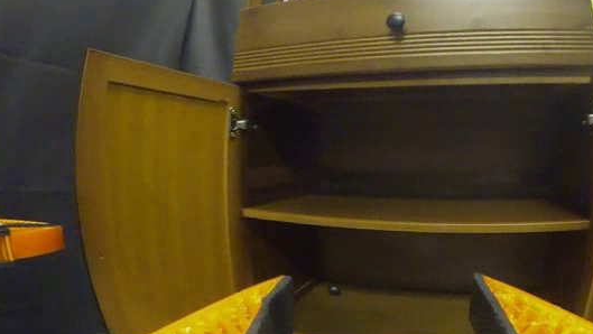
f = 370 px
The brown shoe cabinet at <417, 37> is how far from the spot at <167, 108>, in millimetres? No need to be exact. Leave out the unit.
352

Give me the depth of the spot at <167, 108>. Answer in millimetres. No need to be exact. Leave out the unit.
451

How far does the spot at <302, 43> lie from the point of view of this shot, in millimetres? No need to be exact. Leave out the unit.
519

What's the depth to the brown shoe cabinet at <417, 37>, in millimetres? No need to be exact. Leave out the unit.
436

